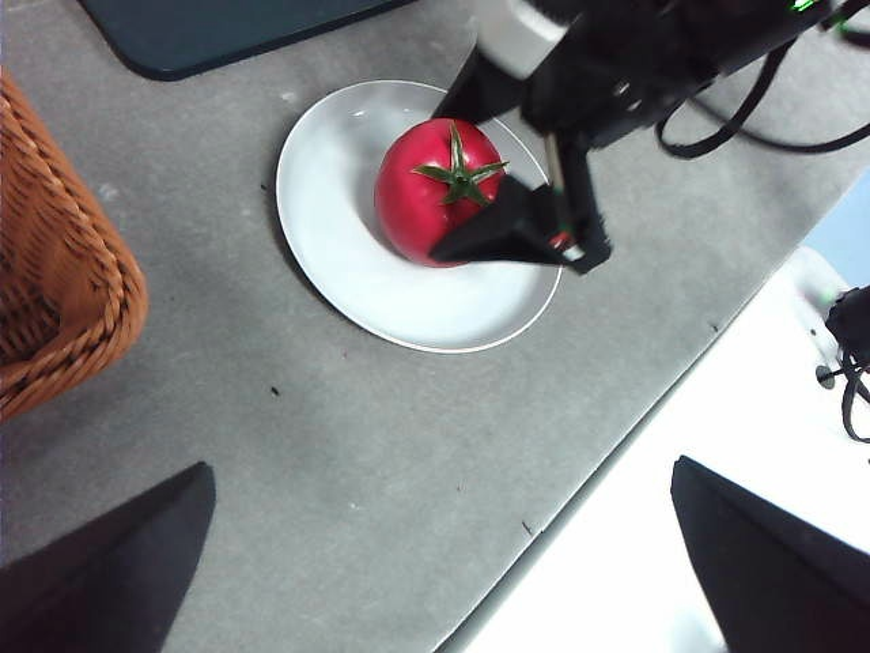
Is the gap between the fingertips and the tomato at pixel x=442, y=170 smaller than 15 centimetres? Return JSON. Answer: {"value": false}
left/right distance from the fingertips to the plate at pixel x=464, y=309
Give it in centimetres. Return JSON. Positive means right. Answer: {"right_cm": 1.1}
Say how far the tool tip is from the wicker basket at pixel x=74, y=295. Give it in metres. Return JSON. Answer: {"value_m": 0.227}
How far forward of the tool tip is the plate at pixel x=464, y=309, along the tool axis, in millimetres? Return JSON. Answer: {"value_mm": 258}
